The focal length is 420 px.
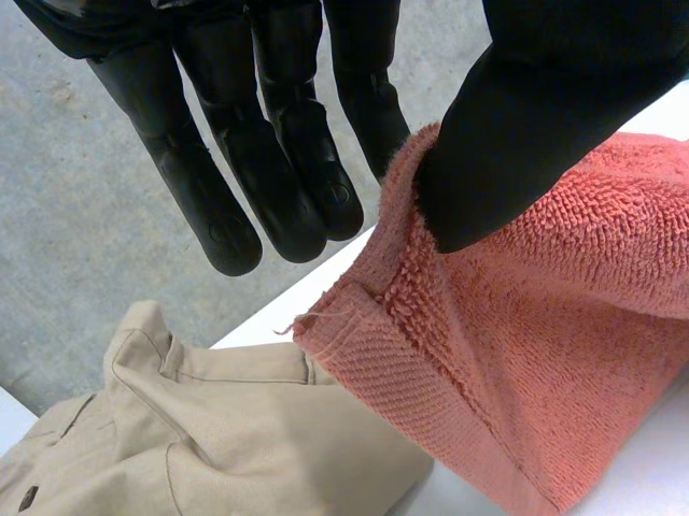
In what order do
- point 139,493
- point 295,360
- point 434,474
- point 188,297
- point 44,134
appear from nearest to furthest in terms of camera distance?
point 139,493 < point 434,474 < point 295,360 < point 44,134 < point 188,297

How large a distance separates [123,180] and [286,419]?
0.493m

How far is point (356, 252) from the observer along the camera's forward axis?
2.251 ft

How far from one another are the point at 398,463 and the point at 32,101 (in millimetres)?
625

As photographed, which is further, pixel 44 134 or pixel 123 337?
pixel 44 134

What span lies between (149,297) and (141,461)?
45.7cm

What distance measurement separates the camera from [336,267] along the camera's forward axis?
2.232 feet

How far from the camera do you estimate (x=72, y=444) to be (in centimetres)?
29.8

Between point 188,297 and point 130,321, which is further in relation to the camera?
point 188,297

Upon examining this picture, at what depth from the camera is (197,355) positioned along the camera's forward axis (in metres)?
0.314

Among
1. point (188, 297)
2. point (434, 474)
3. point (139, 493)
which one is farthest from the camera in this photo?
point (188, 297)

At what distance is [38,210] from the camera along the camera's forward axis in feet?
1.882

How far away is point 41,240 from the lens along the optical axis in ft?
1.909

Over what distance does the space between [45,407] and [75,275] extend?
207 millimetres

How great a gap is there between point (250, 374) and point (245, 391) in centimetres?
4.1

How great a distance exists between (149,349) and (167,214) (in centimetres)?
38.0

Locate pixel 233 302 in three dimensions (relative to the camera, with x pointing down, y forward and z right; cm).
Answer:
(6.7, 69.0, -18.4)

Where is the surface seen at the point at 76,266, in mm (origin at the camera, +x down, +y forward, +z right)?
(6, 603, -386)

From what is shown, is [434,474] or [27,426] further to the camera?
[27,426]

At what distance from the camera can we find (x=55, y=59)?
547 mm

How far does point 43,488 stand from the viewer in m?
0.268

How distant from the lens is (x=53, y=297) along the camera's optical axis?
60.0cm

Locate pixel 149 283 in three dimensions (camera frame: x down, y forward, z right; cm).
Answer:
(3.3, 64.1, -29.9)
